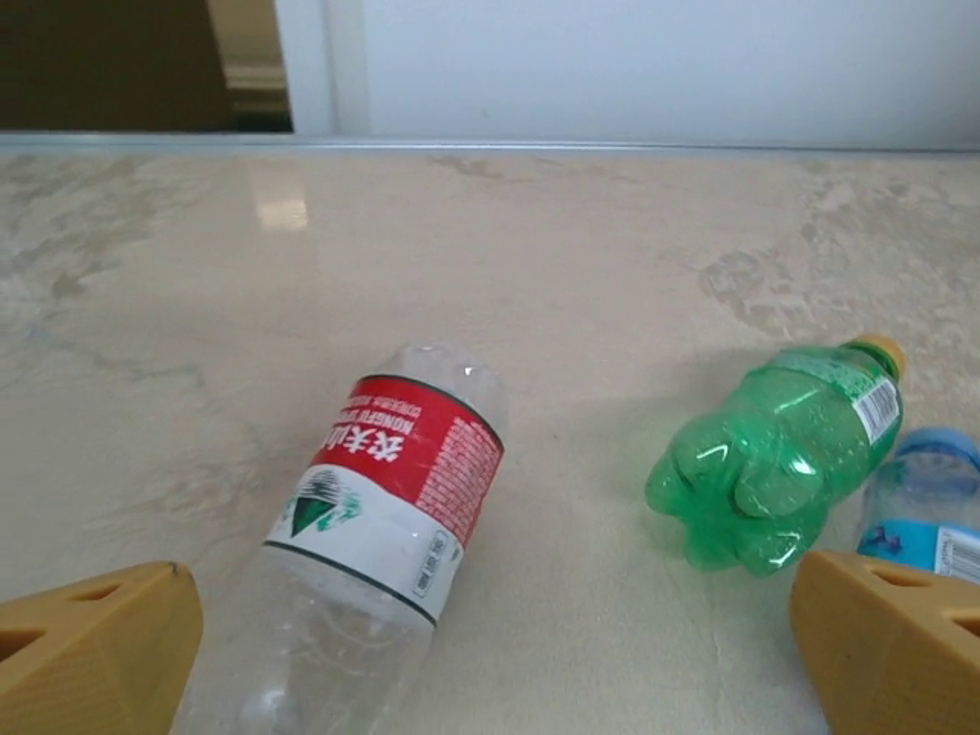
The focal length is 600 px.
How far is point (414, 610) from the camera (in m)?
0.173
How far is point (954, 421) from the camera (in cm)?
30.9
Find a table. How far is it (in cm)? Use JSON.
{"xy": [280, 213], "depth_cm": 37.3}
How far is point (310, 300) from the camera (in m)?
0.325
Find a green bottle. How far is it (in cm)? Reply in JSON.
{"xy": [775, 475], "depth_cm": 20.6}
